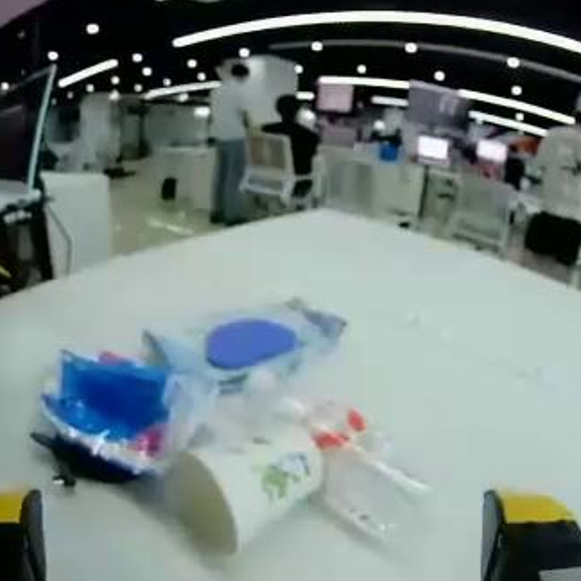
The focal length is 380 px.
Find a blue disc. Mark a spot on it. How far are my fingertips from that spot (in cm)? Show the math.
Where the fingertips would meet: pixel (289, 485), depth ≈ 12.8 cm
Blue disc: pixel (244, 341), depth ≈ 43.3 cm
Ahead = object depth - fingertip depth = 43.3 - 12.8 = 30.5 cm
Right of the fingertips ≈ -2.6 cm
Down from the fingertips ≈ -4.3 cm
Straight-line distance = sqrt(ahead^2 + right^2 + down^2) = sqrt(30.5^2 + (-2.6)^2 + (-4.3)^2) = 30.9 cm
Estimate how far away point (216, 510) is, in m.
0.200
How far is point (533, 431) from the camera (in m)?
0.313
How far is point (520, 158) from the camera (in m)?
3.928
